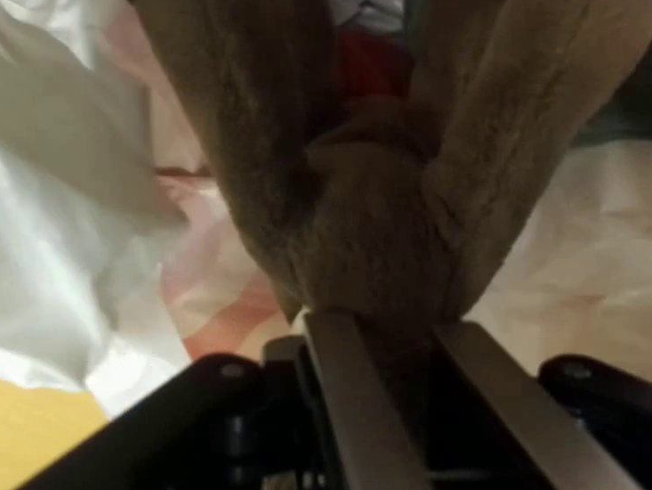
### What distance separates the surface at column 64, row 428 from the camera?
46.9 centimeters

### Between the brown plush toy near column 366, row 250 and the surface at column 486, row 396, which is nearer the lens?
the surface at column 486, row 396

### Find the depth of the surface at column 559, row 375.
13.0 centimeters

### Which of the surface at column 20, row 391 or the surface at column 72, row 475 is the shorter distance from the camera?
the surface at column 72, row 475

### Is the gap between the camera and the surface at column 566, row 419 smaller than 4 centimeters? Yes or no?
no

